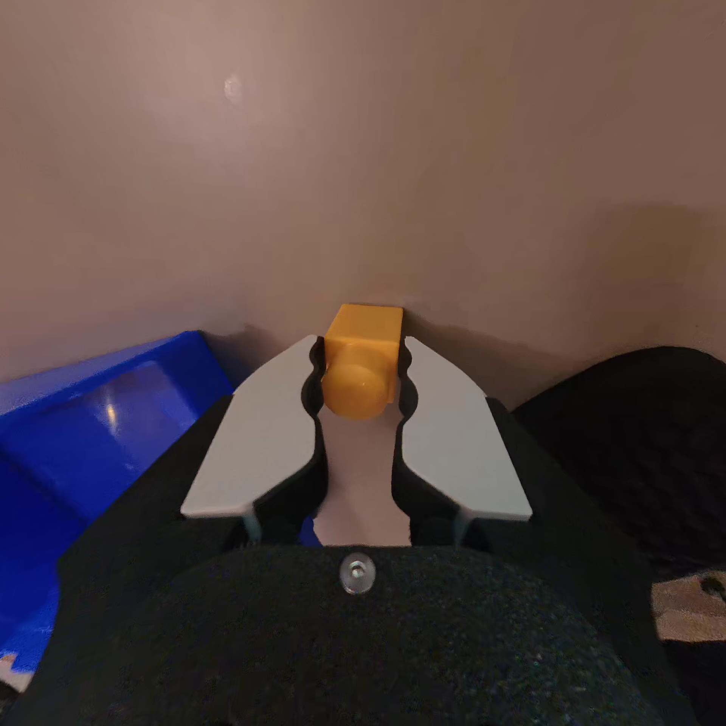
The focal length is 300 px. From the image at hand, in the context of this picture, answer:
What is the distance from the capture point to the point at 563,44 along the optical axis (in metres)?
0.102

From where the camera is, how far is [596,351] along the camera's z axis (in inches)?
6.05

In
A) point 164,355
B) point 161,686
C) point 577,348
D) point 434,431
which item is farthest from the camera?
point 577,348

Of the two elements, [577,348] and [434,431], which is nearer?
[434,431]

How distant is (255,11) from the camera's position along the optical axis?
10.8 centimetres

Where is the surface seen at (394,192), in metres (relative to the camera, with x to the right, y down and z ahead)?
(0.013, -0.073, 0.131)

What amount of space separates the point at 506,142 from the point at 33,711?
7.04 inches

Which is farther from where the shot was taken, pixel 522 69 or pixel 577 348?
pixel 577 348

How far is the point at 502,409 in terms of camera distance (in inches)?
3.49

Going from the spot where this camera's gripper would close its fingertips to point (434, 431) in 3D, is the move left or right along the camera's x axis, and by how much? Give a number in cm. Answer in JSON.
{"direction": "right", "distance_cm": 2.0}

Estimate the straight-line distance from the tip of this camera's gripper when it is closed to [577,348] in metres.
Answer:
0.110

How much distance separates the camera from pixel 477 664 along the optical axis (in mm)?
40

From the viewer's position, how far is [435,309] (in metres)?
0.154

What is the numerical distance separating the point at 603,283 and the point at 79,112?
0.789 ft

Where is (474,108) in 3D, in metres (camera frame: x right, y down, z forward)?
(0.041, -0.094, 0.113)

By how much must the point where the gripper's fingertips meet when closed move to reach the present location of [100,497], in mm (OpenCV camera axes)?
(-245, 136, 142)

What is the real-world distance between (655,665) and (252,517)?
0.068 metres

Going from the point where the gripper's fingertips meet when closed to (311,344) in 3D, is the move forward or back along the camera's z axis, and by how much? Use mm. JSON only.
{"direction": "back", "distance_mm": 27}

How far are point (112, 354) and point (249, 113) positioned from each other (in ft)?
0.511

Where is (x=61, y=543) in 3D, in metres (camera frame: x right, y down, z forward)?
(-0.297, 0.178, 0.300)

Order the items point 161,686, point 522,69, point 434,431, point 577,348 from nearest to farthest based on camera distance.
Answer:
point 161,686
point 434,431
point 522,69
point 577,348

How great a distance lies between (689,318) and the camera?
5.49 inches

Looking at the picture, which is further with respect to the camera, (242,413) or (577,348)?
(577,348)

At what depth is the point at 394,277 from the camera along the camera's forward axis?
14.9 centimetres

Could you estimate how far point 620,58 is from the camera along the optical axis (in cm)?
10.1

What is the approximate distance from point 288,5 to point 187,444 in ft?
0.487

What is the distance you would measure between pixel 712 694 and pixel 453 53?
25.6 cm
